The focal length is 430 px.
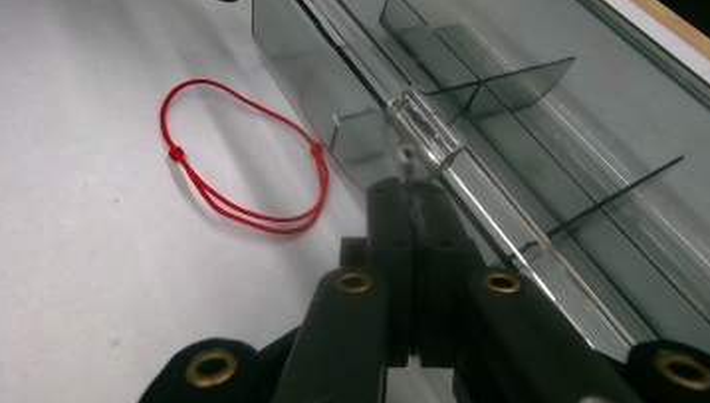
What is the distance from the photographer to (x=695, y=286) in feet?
0.531

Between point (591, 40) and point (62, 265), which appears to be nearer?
point (62, 265)

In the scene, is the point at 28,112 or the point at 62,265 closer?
the point at 62,265

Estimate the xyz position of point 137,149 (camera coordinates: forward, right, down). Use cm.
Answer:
(13.7, -6.8, -1.6)

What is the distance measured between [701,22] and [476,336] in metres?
1.764

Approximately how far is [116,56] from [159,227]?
0.248 ft

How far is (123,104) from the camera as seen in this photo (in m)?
0.146

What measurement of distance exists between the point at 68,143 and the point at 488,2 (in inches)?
7.47

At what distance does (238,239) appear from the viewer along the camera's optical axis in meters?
0.127

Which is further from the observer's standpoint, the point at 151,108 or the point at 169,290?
the point at 151,108

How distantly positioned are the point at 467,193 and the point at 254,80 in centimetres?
11.1

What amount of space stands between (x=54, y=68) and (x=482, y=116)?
16.0 cm

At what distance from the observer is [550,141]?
186 millimetres

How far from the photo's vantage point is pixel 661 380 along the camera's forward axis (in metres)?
0.052

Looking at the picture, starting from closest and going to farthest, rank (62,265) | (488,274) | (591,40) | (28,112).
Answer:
(488,274) → (62,265) → (28,112) → (591,40)

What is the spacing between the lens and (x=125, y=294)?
0.111 m

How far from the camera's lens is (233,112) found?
0.508ft

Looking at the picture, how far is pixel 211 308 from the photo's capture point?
0.114m

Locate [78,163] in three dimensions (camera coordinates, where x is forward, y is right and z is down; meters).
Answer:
(0.129, -0.082, -0.011)

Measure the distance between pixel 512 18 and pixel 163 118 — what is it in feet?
0.535

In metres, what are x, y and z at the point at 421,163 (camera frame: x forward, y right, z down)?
(0.092, 0.014, -0.008)

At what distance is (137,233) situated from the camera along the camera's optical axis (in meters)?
0.121

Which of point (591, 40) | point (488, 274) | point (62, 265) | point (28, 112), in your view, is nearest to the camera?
point (488, 274)
